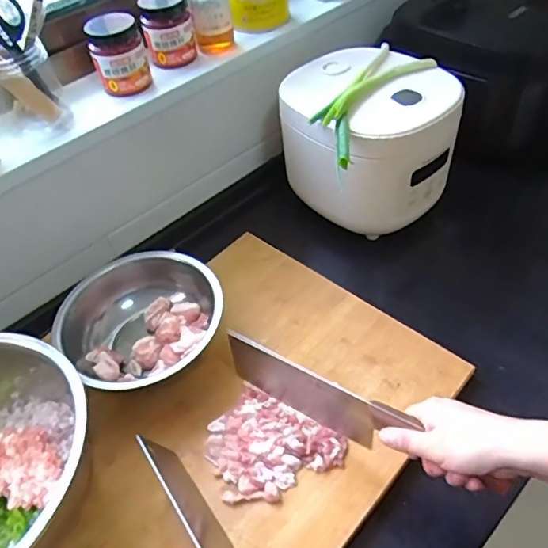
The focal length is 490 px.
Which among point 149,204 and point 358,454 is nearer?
point 358,454

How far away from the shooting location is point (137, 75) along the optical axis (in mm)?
646

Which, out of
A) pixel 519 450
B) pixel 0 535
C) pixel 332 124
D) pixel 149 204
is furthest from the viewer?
pixel 149 204

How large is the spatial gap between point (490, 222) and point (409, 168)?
1.174ft

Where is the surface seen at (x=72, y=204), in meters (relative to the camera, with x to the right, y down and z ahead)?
(-0.271, -0.093, 0.656)

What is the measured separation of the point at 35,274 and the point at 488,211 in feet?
2.496

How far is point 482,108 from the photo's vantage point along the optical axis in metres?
0.765

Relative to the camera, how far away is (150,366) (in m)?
0.614

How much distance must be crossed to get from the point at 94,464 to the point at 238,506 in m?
0.166

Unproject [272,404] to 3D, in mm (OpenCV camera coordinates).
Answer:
(-2, 149, 557)

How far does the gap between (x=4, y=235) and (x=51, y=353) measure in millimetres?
196

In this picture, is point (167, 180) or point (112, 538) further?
point (167, 180)

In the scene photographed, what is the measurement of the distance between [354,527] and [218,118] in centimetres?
58.6

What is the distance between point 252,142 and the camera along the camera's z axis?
2.729 feet

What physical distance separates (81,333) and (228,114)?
0.399 meters

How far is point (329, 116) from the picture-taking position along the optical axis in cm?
60.6

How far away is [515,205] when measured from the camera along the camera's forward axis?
877 millimetres

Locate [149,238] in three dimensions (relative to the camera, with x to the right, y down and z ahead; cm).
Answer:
(-19.8, -5.6, 77.6)

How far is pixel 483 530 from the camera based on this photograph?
471 mm

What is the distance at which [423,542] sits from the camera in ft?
1.545

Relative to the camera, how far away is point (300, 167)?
2.402 ft

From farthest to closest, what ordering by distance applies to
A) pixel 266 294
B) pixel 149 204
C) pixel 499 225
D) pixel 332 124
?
pixel 499 225 → pixel 149 204 → pixel 266 294 → pixel 332 124

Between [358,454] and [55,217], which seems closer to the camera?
[358,454]
